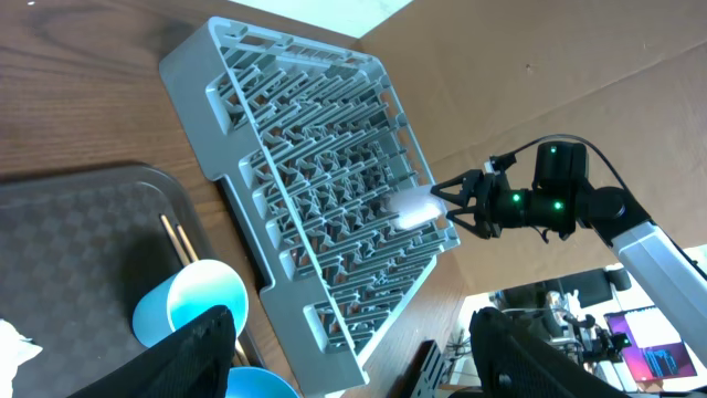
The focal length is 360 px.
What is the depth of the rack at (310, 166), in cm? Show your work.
Real span ≈ 50.4 cm
Opposite edges: (250, 24), (388, 329)
Span in the image = √((388 - 250)² + (329 - 24)²) = 335 px
Depth = focal length × real span / span in the image = 360 × 50.4 / 335 = 54.2 cm
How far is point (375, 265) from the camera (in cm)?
57.1
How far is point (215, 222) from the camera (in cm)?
43.8
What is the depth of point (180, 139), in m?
0.437
